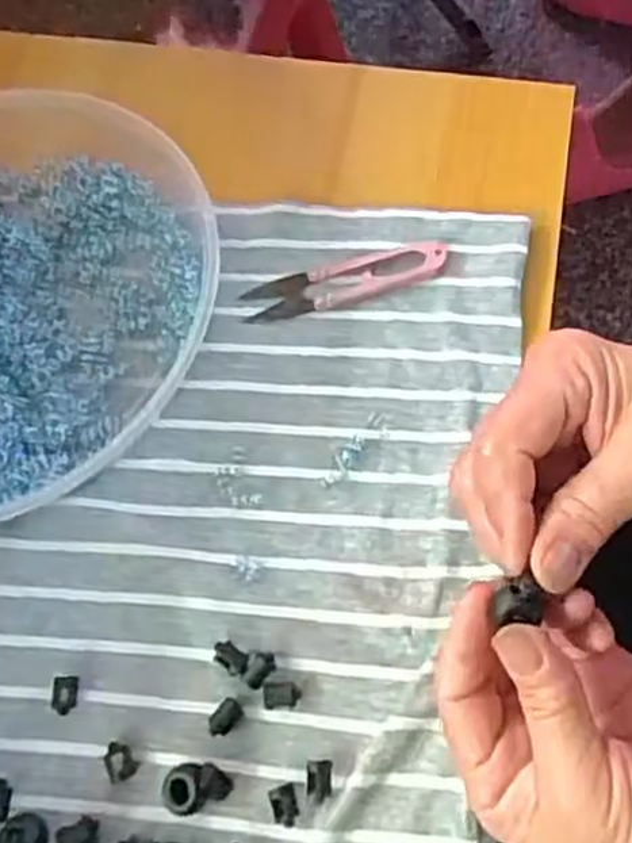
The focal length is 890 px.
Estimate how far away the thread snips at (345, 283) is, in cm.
43.9
